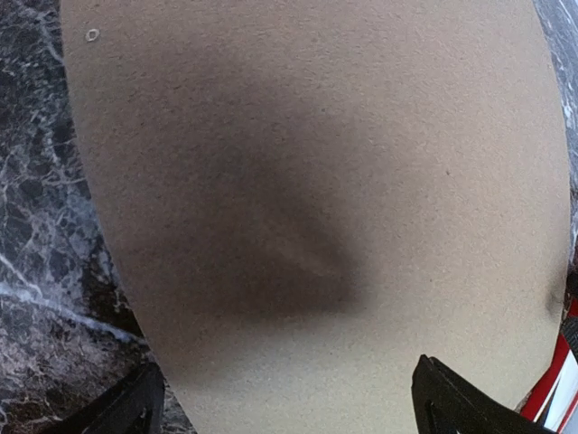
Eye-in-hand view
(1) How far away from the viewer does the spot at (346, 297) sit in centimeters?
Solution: 11.6
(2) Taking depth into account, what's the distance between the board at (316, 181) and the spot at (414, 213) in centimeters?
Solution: 4.9
